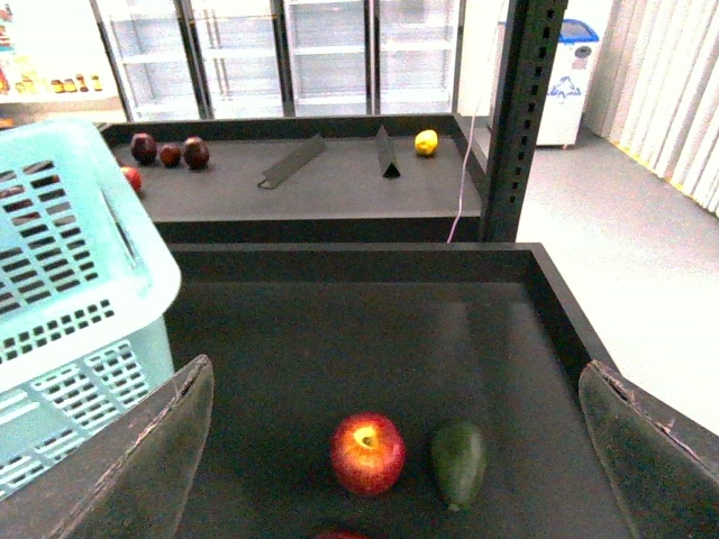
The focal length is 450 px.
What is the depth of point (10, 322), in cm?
44.6
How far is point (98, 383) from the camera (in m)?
0.254
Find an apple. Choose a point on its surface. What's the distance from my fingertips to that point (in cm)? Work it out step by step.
Where the fingertips would meet: pixel (395, 375), depth: about 10.0 cm
Apple: pixel (367, 453), depth: about 45.5 cm
Forward = object depth - fingertip depth = 45.5 - 10.0 = 35.5 cm
Right of the fingertips: about 0.0 cm
Down from the fingertips: about 15.9 cm
Distance = sqrt(forward^2 + right^2 + down^2) = sqrt(35.5^2 + 0.0^2 + 15.9^2) = 38.9 cm
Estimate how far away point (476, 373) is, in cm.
62.4
